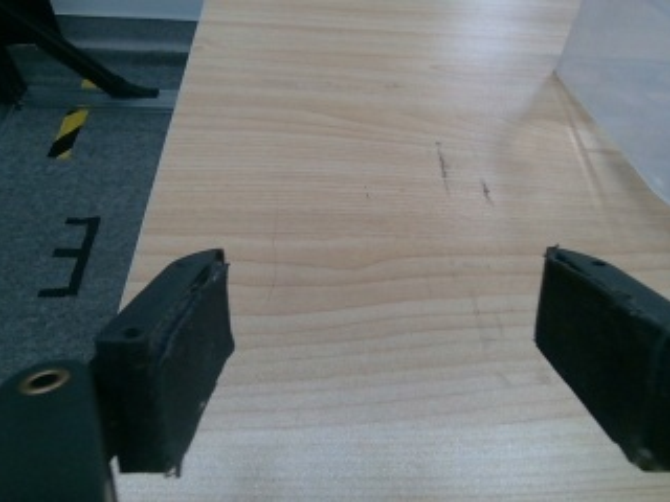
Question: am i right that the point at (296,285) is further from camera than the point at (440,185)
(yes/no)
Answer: no

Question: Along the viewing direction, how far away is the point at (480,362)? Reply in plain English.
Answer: Roughly 0.187 metres from the viewpoint.

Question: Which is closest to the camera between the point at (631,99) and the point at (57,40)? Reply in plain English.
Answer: The nearer one is the point at (631,99).

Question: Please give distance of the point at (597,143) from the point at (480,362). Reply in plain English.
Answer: It comes to 0.186 metres.

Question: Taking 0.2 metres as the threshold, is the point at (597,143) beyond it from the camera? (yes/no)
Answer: yes

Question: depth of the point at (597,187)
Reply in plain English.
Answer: 0.260 metres or so.

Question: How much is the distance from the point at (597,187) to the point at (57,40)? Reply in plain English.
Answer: Just about 1.267 metres.

